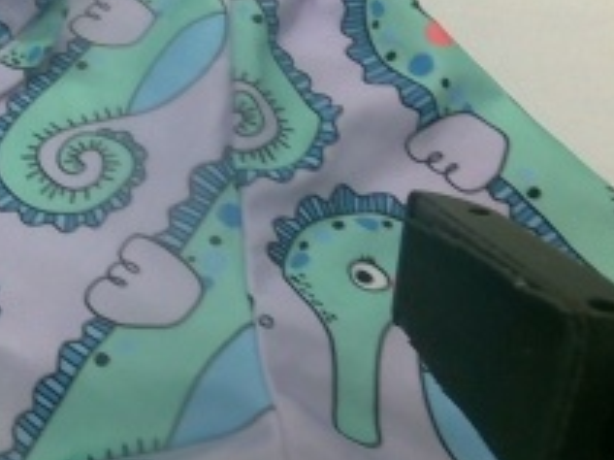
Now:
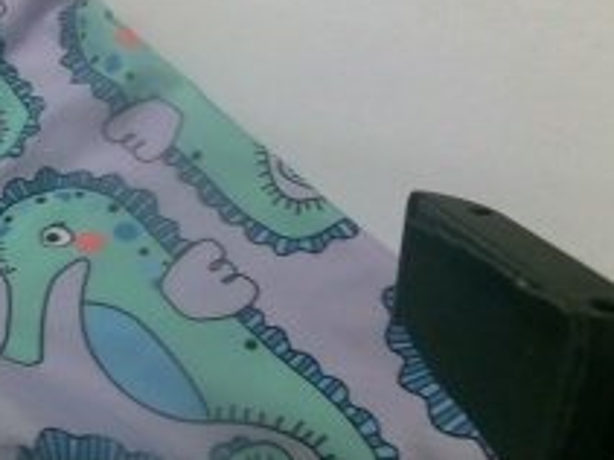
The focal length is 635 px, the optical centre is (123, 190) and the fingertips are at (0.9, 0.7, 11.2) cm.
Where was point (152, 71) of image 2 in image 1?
[466, 78]
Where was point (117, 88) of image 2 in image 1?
[430, 96]
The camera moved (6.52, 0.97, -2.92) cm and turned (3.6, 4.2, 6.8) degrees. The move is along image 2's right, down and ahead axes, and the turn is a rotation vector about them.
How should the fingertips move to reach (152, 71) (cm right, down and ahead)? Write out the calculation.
In image 1: (466, 78)
Lens distortion: small
Without the rotation = (466, 78) rotated by (-3.6, -4.2, -6.8) degrees = (392, 87)
Disparity in x = 392 − 152 = 240 px
Pixels from centre = 392 − 123 = 269 px
Depth = (focal length × move right − pixels from centre × move ahead) / disparity = (635 × 6.52 − 269 × (-2.92)) / 240 = (4140.2 − (-785.48)) / 240 = 4925.68 / 240 = 20.5 cm
Right of the camera = (x − centre x) × depth / focal length = (152 − 123) × 20.5 / 635 = 0.9 cm
Down from the camera = (y − centre y) × depth / focal length = (71 − 190) × 20.5 / 635 = -3.8 cm
Offset = (right, down, depth) − fingertips = (0.9, -3.8, 20.5) − (0.9, 0.7, 11.2) = (0.0, -4.5, 9.3) cm
Between the fingers? no
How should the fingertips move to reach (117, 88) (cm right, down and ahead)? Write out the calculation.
In image 1: (430, 96)
Lens distortion: small
Without the rotation = (430, 96) rotated by (-3.6, -4.2, -6.8) degrees = (362, 107)
Disparity in x = 362 − 117 = 245 px
Pixels from centre = 362 − 123 = 239 px
Depth = (focal length × move right − pixels from centre × move ahead) / disparity = (635 × 6.52 − 239 × (-2.92)) / 245 = (4140.2 − (-697.88)) / 245 = 4838.08 / 245 = 19.7 cm
Right of the camera = (x − centre x) × depth / focal length = (117 − 123) × 19.7 / 635 = -0.2 cm
Down from the camera = (y − centre y) × depth / focal length = (88 − 190) × 19.7 / 635 = -3.2 cm
Offset = (right, down, depth) − fingertips = (-0.2, -3.2, 19.7) − (0.9, 0.7, 11.2) = (-1.1, -3.9, 8.5) cm
Between the fingers? no
